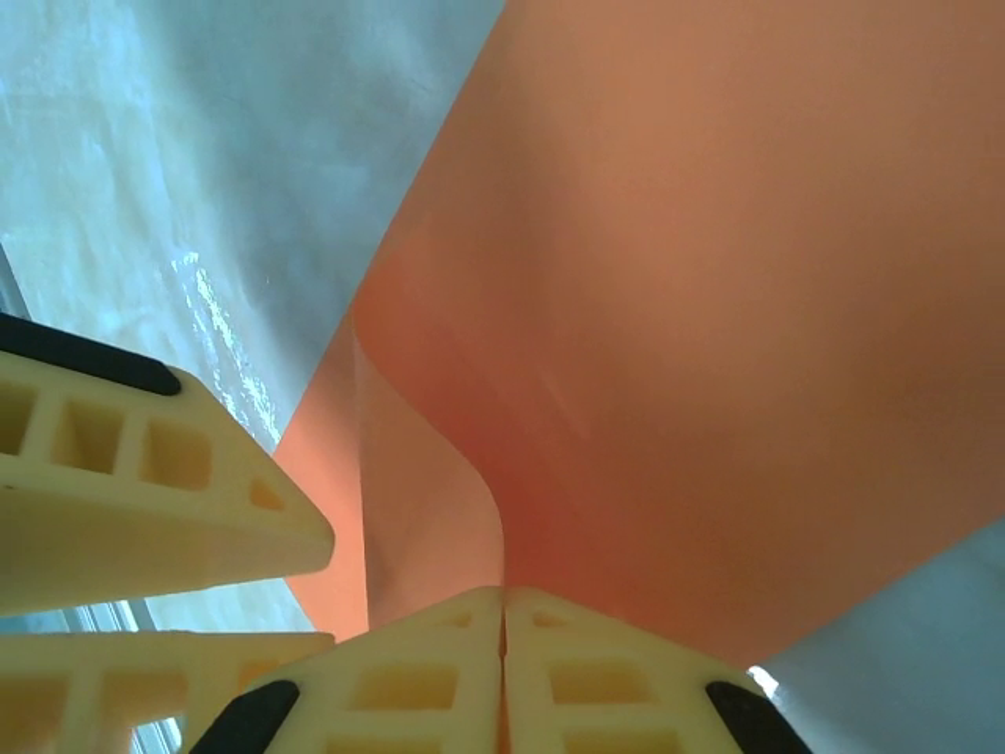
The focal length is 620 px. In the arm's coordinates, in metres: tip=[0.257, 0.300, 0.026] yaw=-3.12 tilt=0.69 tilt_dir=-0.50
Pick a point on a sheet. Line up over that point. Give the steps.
Sheet: at (723, 314)
Where the gripper would land: (560, 578)
Error right in the picture ≈ 0.027 m
Error up in the picture ≈ 0.045 m
Picture right, in the arm's axes = (cos(yaw), sin(yaw)) = (cos(-3.12), sin(-3.12)) = (-1.000, -0.022)
Picture up, in the arm's axes = (-sin(yaw), cos(yaw)) = (0.022, -1.000)
Move = error right × picture right + error up × picture up = 0.027 × (-1.000, -0.022) + 0.045 × (0.022, -1.000) = (-0.026, -0.046) m
New position = tip + move = (0.257, 0.300) + (-0.026, -0.046) = (0.231, 0.254) m
Length of the move = √((-0.026)² + (-0.046)²) = 0.053 m
Lined up to begin with (within 0.02 m)? 0.053 ≥ 0.02, so no
